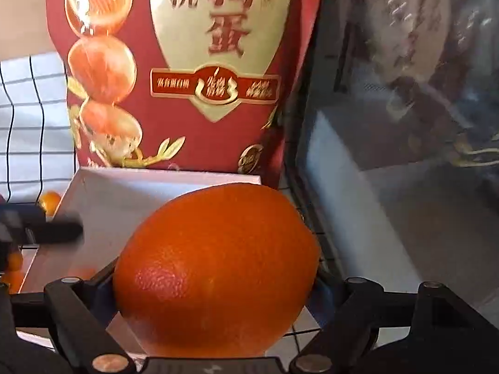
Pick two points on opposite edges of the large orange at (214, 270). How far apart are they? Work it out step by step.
True span ≈ 6.4 cm
Opposite edges: (114, 270), (317, 270)
Span in the image = 317 - 114 = 203 px
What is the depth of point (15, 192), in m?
0.419
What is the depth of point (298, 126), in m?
0.379
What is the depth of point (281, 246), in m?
0.098
